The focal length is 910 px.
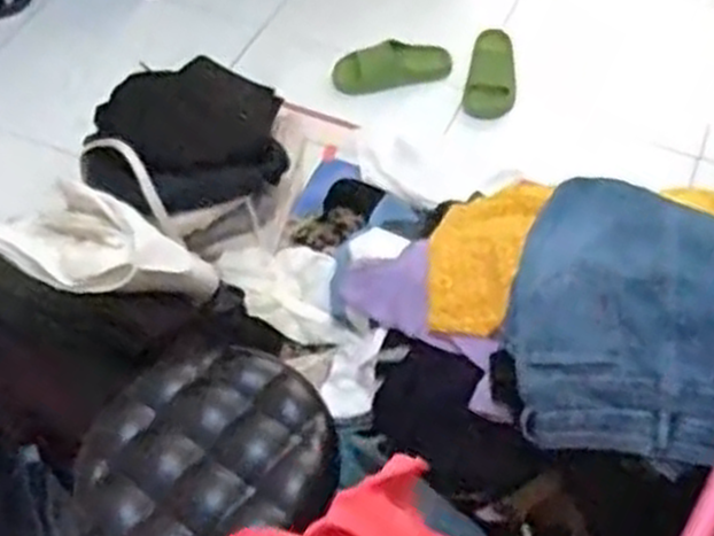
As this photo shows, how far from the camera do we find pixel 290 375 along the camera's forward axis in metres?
1.17

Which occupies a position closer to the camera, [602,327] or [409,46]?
[602,327]

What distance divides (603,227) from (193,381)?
0.56 meters

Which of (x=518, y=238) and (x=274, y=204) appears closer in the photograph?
(x=518, y=238)

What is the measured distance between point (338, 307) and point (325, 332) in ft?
0.18

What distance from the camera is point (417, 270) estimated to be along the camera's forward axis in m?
1.35

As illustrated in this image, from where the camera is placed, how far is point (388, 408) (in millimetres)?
1326

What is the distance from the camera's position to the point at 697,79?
6.167ft

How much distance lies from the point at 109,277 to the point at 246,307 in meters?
0.28

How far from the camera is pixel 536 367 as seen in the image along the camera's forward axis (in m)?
1.14

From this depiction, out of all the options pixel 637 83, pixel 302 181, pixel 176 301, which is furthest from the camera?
pixel 637 83

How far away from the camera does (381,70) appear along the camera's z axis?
1861mm

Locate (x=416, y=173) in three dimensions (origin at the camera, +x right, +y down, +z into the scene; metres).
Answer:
(0.117, -0.186, 1.794)

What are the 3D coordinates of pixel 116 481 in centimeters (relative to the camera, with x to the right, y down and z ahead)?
(-27.9, 24.8, 109.0)

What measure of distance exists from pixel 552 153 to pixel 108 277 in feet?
2.92

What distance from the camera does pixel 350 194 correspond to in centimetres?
167.1

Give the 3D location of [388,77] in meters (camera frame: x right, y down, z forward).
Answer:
(0.065, -0.391, 1.857)

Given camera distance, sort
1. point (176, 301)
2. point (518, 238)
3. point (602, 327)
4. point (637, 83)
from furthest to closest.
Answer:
1. point (637, 83)
2. point (176, 301)
3. point (518, 238)
4. point (602, 327)

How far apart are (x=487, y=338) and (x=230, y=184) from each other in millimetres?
591

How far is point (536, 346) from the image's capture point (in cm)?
114.1

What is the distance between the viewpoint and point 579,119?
180.6 centimetres

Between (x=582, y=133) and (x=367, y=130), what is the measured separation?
0.43 m

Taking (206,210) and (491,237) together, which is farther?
(206,210)
